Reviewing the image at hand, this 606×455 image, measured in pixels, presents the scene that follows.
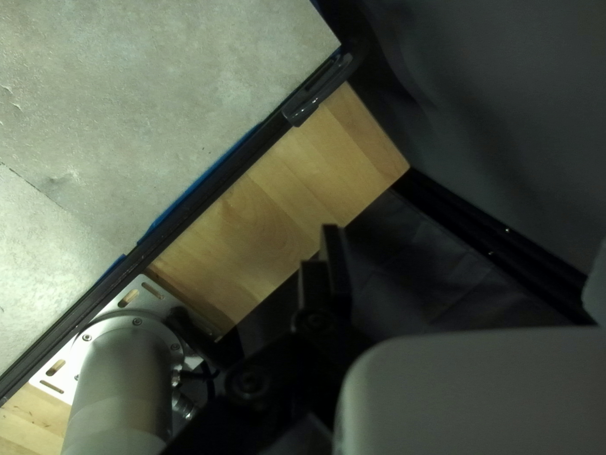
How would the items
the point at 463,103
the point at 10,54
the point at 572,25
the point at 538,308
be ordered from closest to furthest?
the point at 572,25 → the point at 10,54 → the point at 463,103 → the point at 538,308

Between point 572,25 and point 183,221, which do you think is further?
point 183,221

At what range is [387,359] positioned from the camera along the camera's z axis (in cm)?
7.9

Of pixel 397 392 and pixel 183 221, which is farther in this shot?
pixel 183 221

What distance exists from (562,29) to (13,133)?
0.443 metres

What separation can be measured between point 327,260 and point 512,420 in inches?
2.58

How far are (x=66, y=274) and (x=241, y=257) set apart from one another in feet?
0.608

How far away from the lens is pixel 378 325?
2.233 ft

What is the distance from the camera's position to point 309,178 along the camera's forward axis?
0.492 meters

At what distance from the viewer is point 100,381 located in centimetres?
40.8

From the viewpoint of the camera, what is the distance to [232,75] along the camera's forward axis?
42.4 cm

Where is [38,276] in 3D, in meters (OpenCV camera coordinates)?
(-0.273, 0.050, 0.449)

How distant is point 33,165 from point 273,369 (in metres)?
0.402

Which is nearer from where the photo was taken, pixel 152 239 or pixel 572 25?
pixel 572 25

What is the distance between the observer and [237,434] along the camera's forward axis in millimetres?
89

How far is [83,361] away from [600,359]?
0.526 meters

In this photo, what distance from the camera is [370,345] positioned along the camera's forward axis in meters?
0.100

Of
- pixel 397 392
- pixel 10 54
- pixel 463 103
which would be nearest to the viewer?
pixel 397 392

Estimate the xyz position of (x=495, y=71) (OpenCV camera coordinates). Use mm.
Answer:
(167, -136, 404)

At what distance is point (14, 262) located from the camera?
1.433 ft

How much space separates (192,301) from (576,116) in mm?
408

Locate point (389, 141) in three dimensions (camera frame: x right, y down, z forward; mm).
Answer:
(94, -94, 499)

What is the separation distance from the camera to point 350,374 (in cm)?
8.0
